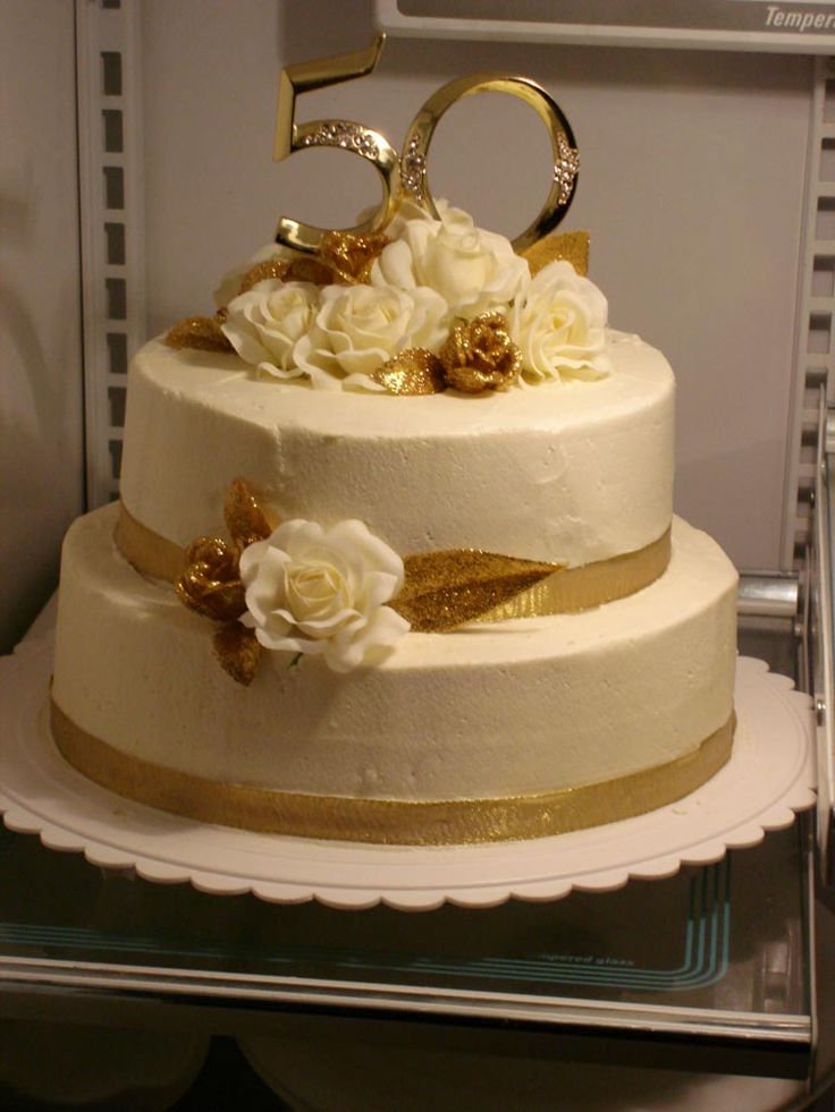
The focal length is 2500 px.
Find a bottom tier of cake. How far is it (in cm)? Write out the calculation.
Position in the image: (404, 711)
Endpoints: (52, 705), (727, 711)
Apparent size = sqrt((727 - 52)^2 + (711 - 705)^2) = 675 px
Physical size ≈ 29.4 cm
Distance = focal length * physical size / apparent size = 2500 * 29.4 / 675 = 108.9 cm
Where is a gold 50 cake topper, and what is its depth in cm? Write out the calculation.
Position in the image: (414, 143)
Endpoints: (276, 129), (578, 159)
Apparent size = sqrt((578 - 276)^2 + (159 - 129)^2) = 303 px
Physical size ≈ 14.0 cm
Distance = focal length * physical size / apparent size = 2500 * 14.0 / 303 = 115.5 cm
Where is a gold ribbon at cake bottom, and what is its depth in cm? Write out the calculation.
Position in the image: (391, 809)
Endpoints: (62, 753), (703, 781)
Apparent size = sqrt((703 - 62)^2 + (781 - 753)^2) = 642 px
Physical size ≈ 28.0 cm
Distance = focal length * physical size / apparent size = 2500 * 28.0 / 642 = 109.0 cm
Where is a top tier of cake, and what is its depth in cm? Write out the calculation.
Position in the image: (407, 455)
Endpoints: (126, 441), (671, 468)
Apparent size = sqrt((671 - 126)^2 + (468 - 441)^2) = 546 px
Physical size ≈ 23.6 cm
Distance = focal length * physical size / apparent size = 2500 * 23.6 / 546 = 108.1 cm
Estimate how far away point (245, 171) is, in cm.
143.3
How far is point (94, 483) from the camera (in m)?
1.50
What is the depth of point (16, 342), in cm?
133.5
